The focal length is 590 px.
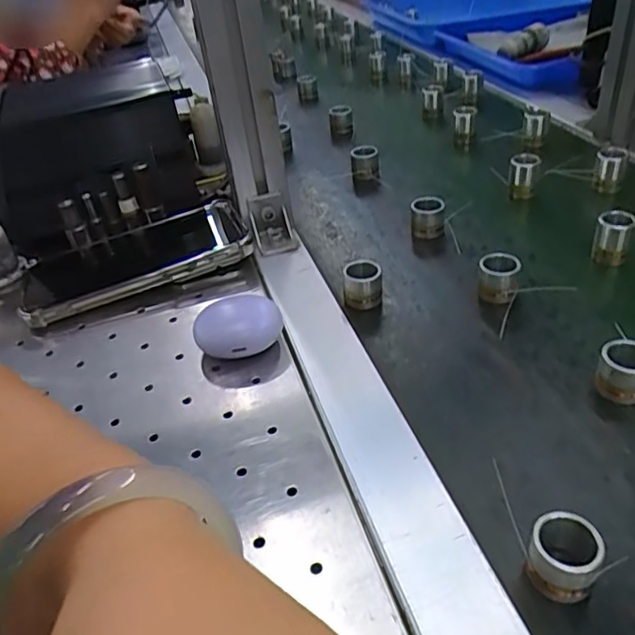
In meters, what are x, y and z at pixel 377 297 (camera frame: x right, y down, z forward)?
(0.039, -0.013, 0.384)

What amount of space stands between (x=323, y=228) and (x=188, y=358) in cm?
16.1

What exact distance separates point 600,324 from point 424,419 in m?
0.131

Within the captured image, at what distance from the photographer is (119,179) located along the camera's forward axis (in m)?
0.459

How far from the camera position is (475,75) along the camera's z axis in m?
0.630

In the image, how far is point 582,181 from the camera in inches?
18.50

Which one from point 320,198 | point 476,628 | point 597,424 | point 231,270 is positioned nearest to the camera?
point 476,628

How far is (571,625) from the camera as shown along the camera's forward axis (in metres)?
0.222

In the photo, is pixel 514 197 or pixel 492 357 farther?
pixel 514 197

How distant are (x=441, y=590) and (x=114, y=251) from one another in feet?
1.224

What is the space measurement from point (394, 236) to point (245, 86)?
0.507 ft

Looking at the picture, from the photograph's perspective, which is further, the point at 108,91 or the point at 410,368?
the point at 108,91

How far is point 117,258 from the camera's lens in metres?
0.500

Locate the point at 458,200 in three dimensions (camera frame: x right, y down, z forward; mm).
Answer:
(111, -92, 463)

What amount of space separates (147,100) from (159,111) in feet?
0.054

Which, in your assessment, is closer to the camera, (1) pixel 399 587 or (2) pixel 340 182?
(1) pixel 399 587

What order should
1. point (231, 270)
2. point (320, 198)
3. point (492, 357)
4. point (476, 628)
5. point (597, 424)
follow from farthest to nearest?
point (320, 198), point (231, 270), point (492, 357), point (597, 424), point (476, 628)

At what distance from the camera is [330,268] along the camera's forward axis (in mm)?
427

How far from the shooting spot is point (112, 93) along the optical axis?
0.437m

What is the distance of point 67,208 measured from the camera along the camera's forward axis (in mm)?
465

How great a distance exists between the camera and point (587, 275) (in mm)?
389

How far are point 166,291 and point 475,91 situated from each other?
0.411 m

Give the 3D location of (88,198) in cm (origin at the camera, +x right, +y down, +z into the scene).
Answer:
(-18.0, -9.4, 46.3)
